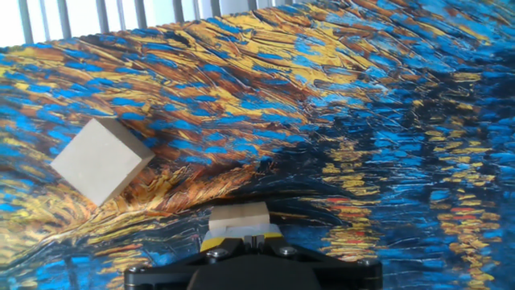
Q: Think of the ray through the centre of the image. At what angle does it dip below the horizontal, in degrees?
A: 86°
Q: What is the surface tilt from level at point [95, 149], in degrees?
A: 0°
